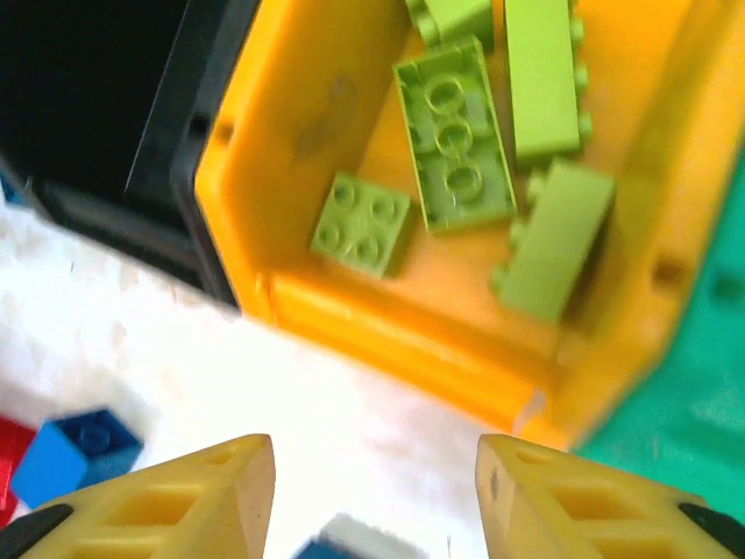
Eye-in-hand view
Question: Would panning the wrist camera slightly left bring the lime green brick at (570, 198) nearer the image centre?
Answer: no

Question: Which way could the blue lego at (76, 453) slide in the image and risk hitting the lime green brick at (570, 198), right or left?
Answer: right

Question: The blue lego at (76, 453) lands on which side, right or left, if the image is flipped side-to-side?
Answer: right

